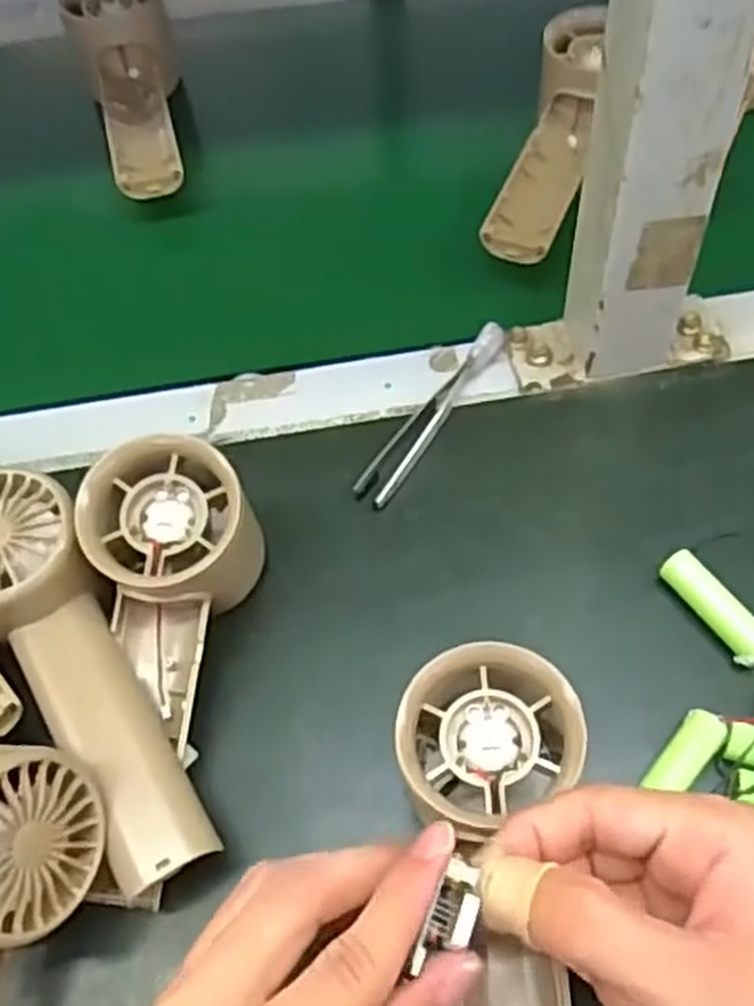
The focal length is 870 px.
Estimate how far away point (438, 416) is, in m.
0.375
